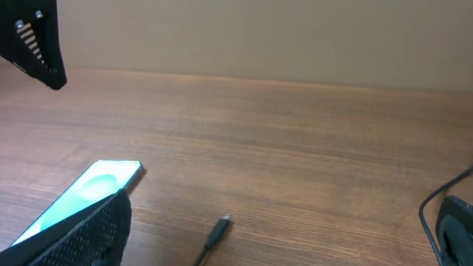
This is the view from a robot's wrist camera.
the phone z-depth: 38.3 centimetres
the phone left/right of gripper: left
